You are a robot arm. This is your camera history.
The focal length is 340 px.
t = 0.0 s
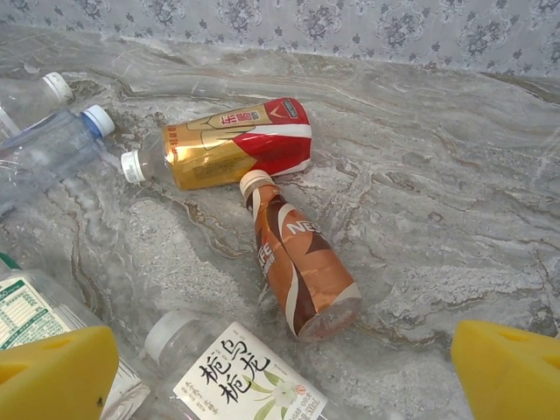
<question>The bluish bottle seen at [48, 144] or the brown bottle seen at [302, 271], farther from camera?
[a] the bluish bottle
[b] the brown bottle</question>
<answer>[a] the bluish bottle</answer>
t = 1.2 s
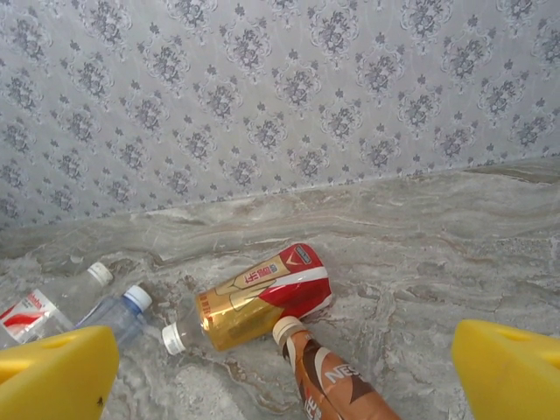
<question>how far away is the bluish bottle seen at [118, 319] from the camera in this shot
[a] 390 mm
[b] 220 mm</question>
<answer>[a] 390 mm</answer>
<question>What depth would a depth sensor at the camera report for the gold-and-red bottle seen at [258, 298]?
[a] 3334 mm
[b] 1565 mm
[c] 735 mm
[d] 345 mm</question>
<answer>[d] 345 mm</answer>
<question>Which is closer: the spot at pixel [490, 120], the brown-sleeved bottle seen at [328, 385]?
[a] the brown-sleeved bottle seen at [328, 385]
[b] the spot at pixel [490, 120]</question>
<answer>[a] the brown-sleeved bottle seen at [328, 385]</answer>
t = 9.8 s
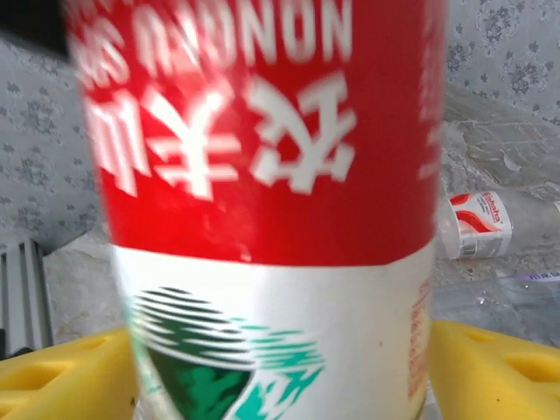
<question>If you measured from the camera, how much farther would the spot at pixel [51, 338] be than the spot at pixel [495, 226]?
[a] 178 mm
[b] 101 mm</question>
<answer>[b] 101 mm</answer>
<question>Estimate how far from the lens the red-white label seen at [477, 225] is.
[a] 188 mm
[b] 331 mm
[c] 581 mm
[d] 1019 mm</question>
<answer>[b] 331 mm</answer>
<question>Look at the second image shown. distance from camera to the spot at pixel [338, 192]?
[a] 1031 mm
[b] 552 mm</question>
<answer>[b] 552 mm</answer>
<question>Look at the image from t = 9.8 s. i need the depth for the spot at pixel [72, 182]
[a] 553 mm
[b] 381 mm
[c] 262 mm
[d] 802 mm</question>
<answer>[a] 553 mm</answer>
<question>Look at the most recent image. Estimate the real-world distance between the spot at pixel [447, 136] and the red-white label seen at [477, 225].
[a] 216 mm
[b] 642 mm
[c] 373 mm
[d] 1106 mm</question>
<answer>[a] 216 mm</answer>
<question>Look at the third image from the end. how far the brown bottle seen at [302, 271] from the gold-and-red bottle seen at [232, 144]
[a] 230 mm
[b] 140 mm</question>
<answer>[b] 140 mm</answer>
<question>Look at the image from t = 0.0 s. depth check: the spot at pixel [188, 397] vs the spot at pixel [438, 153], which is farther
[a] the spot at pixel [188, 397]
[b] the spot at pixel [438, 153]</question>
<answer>[b] the spot at pixel [438, 153]</answer>
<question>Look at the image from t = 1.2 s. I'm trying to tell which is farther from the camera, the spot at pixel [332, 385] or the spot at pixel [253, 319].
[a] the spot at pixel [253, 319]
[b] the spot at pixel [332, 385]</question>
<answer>[a] the spot at pixel [253, 319]</answer>
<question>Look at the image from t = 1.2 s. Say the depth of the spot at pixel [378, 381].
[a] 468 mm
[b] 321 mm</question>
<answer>[b] 321 mm</answer>
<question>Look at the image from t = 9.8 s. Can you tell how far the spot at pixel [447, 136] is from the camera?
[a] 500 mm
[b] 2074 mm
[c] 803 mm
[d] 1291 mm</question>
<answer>[a] 500 mm</answer>
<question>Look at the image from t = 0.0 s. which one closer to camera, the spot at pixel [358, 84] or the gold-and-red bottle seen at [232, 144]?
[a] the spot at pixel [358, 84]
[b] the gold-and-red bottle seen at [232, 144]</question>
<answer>[b] the gold-and-red bottle seen at [232, 144]</answer>
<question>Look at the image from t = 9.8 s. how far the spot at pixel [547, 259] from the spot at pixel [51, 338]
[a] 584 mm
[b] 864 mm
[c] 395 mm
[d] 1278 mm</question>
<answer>[a] 584 mm</answer>
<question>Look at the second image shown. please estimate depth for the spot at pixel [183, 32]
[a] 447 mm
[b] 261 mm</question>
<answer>[a] 447 mm</answer>
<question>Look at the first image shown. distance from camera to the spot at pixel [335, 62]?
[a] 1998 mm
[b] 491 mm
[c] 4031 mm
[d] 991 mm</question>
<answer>[b] 491 mm</answer>
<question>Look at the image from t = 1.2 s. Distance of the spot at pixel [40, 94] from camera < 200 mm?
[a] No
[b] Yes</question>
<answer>[a] No</answer>
